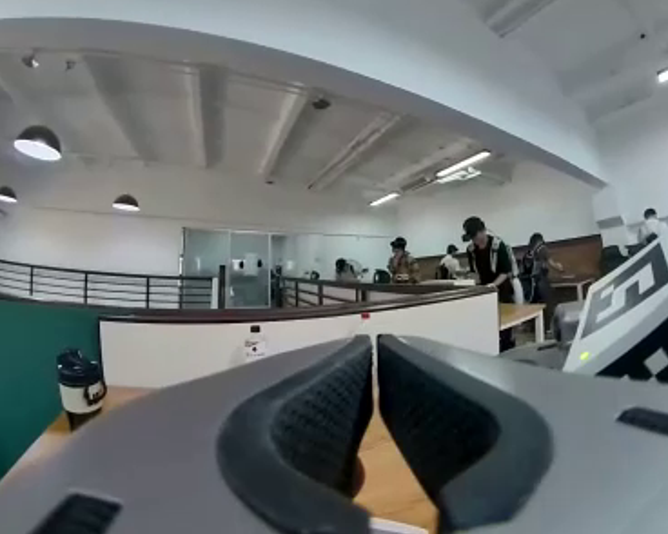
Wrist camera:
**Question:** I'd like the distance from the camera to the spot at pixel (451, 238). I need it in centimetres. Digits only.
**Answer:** 487.8

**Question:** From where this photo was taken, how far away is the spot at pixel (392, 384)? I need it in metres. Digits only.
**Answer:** 0.102

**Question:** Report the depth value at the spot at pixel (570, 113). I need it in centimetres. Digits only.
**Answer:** 223.8

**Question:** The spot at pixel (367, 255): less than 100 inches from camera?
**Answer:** Nope

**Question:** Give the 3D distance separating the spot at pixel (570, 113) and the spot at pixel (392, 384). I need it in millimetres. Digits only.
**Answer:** 3971

